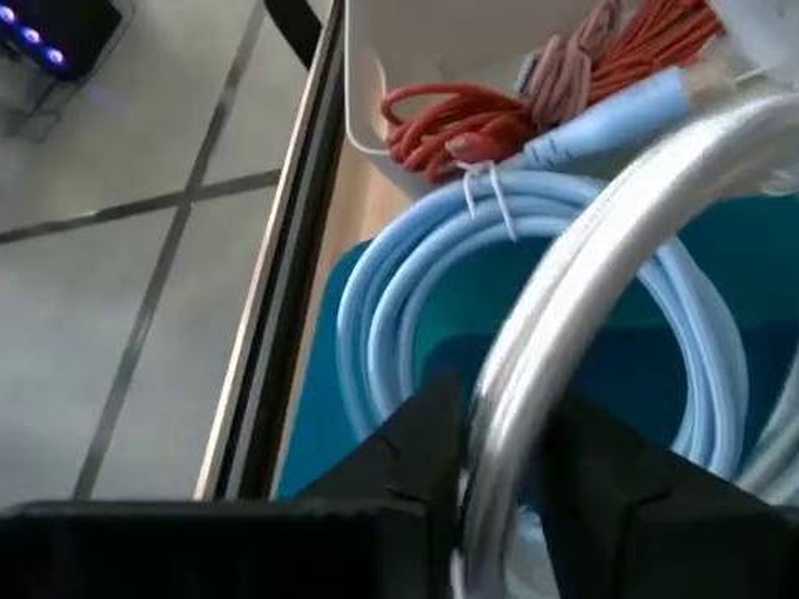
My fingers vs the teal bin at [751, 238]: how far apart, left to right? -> Right: 3.4 inches.
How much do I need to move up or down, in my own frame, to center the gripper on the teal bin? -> Up: 0.6 inches.
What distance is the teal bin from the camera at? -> Approx. 6.8 inches.
